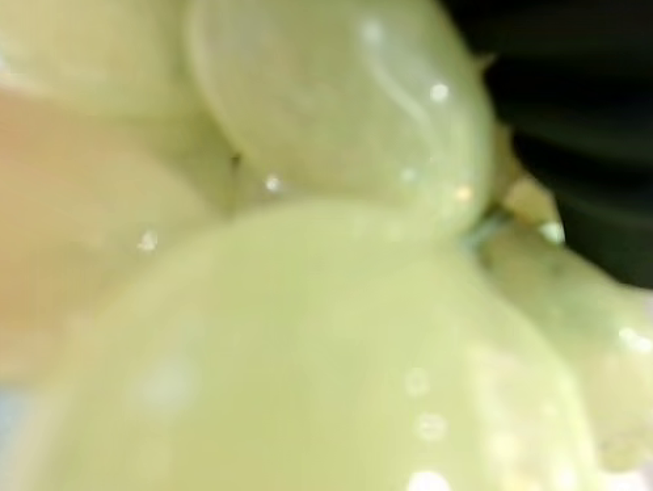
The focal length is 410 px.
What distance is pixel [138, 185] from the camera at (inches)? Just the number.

3

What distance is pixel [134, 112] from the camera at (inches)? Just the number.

3

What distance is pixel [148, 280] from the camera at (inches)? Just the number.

3

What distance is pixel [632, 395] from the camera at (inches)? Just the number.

2

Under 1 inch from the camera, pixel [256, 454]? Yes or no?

No.

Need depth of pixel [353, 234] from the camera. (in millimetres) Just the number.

65

